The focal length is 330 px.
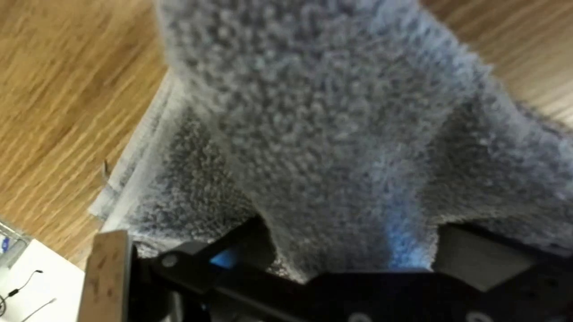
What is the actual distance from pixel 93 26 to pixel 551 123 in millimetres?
158

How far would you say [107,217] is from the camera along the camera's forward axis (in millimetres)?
152

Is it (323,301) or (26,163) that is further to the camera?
(26,163)

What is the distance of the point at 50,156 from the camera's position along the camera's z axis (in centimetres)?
14.1

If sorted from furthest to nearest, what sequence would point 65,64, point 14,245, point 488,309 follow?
point 14,245 > point 65,64 > point 488,309

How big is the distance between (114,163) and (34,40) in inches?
2.04

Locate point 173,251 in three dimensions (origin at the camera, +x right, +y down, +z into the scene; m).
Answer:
(-0.035, 0.028, 0.103)

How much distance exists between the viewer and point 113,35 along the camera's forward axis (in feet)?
0.37

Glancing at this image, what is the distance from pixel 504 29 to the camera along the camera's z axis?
0.327 ft

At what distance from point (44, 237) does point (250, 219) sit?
4.52 inches

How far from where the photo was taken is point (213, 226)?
140 mm

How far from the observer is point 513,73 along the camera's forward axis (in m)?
0.11

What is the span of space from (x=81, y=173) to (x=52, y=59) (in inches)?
1.92

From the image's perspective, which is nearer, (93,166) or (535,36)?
(535,36)

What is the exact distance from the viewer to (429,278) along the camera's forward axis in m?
0.10

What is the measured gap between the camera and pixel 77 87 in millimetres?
124

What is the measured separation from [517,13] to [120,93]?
0.13 m

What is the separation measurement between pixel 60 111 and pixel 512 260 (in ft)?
0.54

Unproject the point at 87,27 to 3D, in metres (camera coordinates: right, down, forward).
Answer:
(-0.069, -0.046, 0.113)

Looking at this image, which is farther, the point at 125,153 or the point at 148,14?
the point at 125,153

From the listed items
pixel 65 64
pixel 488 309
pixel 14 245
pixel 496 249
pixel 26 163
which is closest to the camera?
pixel 488 309

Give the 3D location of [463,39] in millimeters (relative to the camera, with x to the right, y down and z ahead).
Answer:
(55, -38, 103)

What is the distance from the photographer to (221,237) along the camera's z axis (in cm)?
11.1
